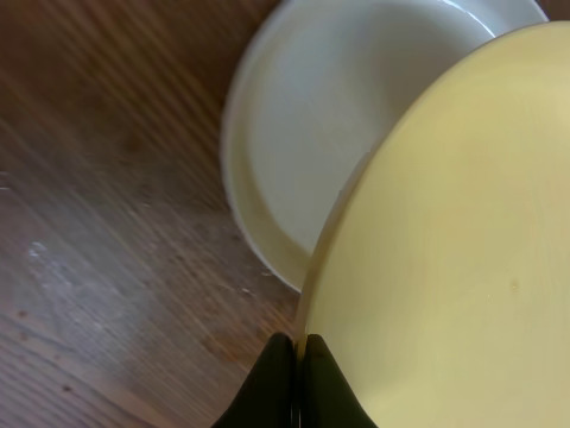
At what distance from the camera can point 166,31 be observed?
0.603ft

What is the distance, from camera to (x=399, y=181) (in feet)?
0.35

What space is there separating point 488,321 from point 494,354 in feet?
0.04

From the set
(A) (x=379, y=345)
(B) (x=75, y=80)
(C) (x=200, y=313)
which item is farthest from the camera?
(C) (x=200, y=313)

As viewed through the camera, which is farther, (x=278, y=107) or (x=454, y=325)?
(x=278, y=107)

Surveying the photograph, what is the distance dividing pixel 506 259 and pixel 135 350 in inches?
8.19

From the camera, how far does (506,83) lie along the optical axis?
0.11 m

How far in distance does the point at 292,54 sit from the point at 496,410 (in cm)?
18.0

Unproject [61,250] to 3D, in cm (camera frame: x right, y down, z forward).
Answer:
(-12.0, 1.9, 21.0)

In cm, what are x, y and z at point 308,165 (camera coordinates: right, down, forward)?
(1.3, -2.7, 21.6)

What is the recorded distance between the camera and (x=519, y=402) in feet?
0.46

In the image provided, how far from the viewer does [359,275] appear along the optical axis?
10.5cm

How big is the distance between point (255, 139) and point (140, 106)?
5.9cm

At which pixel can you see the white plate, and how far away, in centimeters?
[343,131], 21.2 centimeters

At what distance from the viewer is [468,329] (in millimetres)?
126

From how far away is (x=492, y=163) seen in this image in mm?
119

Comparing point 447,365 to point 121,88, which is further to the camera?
point 121,88

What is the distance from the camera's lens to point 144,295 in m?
0.22
